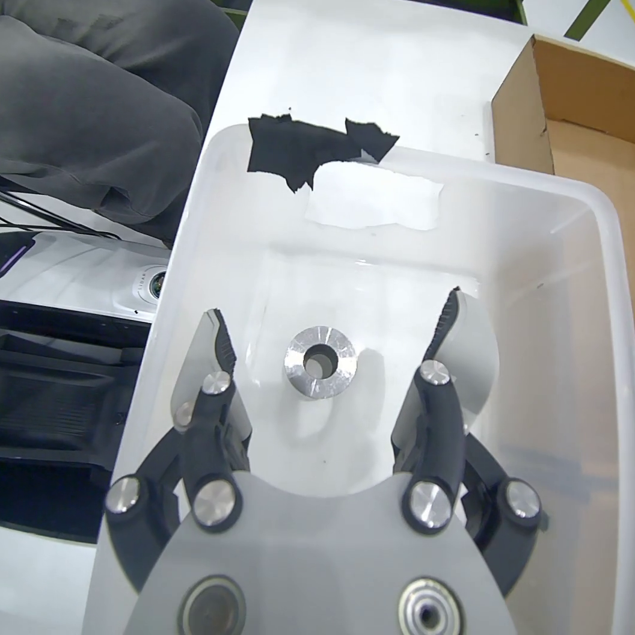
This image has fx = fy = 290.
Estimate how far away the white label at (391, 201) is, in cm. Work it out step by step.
Real size ≈ 7.1 cm
Opposite edges: (312, 189), (437, 209)
Size in the image = √((437 − 312)² + (209 − 189)²) = 127 px
Distance = focal length × real size ÷ size in the image = 290 × 7.1 ÷ 127 = 16.2 cm
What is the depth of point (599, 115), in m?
0.263
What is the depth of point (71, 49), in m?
0.304
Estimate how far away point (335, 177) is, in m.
0.150
